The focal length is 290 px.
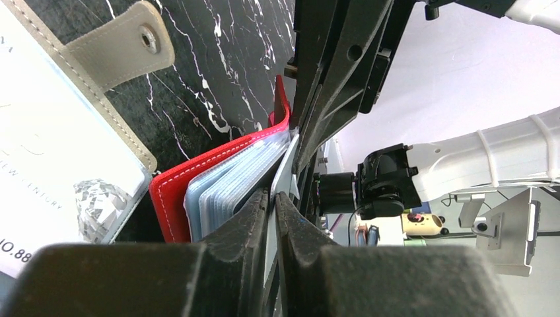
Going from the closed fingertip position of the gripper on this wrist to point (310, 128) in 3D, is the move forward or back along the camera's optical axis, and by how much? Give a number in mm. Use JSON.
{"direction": "forward", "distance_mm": 29}

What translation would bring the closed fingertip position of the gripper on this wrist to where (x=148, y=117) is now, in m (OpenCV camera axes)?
(-0.064, -0.041, 0.001)

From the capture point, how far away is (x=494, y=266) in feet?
2.53

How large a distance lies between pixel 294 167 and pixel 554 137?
1.009 feet

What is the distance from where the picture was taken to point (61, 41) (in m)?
0.11

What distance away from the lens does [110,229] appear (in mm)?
109

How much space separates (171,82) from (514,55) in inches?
24.41

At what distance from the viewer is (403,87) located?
1.966 feet

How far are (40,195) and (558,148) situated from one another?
1.401ft

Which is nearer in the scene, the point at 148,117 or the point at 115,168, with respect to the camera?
the point at 115,168

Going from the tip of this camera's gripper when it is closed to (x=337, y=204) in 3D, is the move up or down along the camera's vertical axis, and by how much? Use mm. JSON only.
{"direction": "down", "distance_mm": 45}

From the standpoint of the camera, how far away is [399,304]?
0.03 meters

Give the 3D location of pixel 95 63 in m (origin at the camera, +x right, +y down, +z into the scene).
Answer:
(-0.073, -0.040, 0.115)

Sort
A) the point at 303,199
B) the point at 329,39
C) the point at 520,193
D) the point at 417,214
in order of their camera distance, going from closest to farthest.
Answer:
the point at 329,39 < the point at 303,199 < the point at 520,193 < the point at 417,214

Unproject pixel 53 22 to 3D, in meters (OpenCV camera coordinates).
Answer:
(-0.086, -0.054, 0.109)

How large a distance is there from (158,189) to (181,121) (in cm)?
6.6

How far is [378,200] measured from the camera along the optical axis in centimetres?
37.4

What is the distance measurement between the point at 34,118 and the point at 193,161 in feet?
0.20

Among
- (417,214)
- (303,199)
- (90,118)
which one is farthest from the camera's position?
(417,214)

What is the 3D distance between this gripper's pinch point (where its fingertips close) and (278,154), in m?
0.02

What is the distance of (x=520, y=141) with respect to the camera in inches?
12.44

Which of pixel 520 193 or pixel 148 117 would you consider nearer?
pixel 148 117

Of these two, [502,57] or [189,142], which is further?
[502,57]

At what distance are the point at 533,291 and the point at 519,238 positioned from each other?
2318mm

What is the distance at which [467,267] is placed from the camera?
3.2cm

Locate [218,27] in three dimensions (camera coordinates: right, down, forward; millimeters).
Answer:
(-45, -109, 231)

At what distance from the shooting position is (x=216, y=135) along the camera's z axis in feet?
0.69
